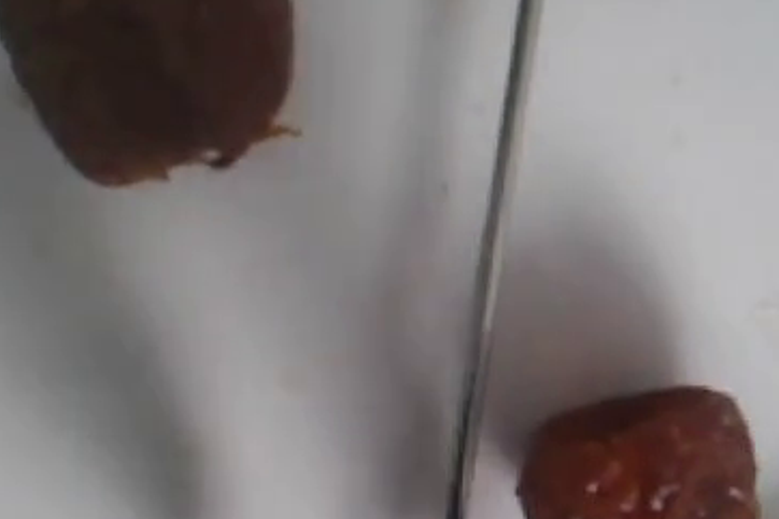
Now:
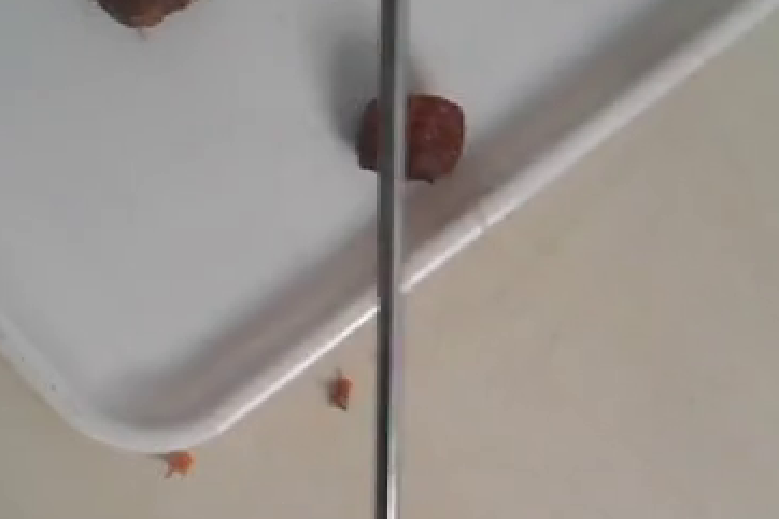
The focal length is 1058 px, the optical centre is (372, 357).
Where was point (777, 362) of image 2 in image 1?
out of view
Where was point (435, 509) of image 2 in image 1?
out of view
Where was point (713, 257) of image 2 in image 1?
out of view
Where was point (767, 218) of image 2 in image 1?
out of view
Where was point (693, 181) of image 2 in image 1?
out of view
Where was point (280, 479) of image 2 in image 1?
out of view
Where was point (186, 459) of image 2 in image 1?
out of view
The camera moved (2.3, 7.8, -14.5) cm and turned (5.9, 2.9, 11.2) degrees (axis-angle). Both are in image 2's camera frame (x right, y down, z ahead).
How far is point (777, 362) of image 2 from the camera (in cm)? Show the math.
Same point in image 1: out of view, so can't triangulate
Depth ≈ 29.8 cm
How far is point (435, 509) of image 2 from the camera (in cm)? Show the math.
Same point in image 1: out of view, so can't triangulate
Depth ≈ 29.6 cm
